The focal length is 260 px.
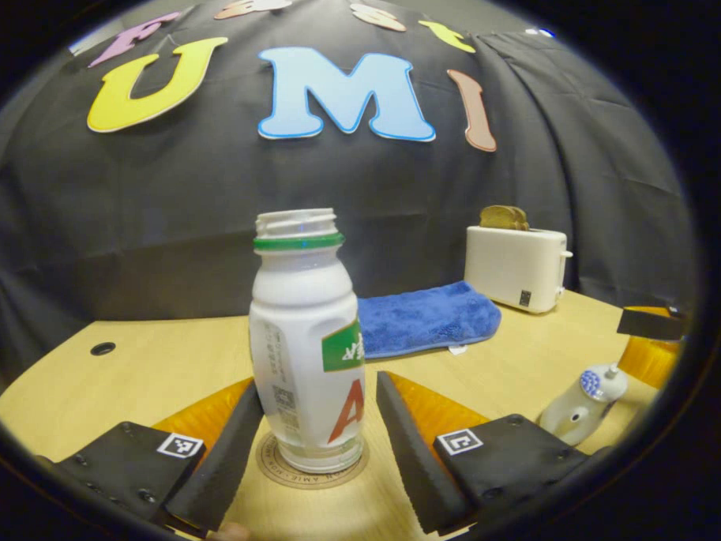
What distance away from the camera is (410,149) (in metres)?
0.47

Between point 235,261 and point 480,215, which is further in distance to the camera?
point 480,215

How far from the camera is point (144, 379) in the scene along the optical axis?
22.2cm

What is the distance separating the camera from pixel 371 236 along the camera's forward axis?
47.7 centimetres

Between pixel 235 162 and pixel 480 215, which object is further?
pixel 480 215

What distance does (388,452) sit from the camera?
0.16 metres

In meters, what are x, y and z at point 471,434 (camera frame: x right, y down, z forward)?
(0.048, 0.071, 0.072)

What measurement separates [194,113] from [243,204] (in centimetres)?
24.8

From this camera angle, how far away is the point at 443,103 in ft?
1.58

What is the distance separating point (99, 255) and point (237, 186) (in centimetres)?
34.1

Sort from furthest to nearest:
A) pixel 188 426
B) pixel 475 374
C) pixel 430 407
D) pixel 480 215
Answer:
pixel 480 215 > pixel 475 374 > pixel 430 407 > pixel 188 426

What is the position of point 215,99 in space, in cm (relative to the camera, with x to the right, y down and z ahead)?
(-25.5, -38.1, 31.8)

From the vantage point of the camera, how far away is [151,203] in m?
0.33

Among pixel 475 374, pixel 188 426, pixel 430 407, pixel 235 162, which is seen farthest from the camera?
pixel 235 162

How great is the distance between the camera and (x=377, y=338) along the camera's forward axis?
326 mm

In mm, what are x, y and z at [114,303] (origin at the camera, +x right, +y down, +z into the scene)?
(-499, 82, 333)

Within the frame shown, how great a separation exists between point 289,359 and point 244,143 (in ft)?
1.44

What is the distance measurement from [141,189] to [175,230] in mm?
122

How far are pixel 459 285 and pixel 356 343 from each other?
460 mm

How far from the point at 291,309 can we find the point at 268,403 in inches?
2.59

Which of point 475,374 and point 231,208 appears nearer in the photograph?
point 475,374

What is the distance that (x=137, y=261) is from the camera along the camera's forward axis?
336 millimetres

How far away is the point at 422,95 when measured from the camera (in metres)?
0.46
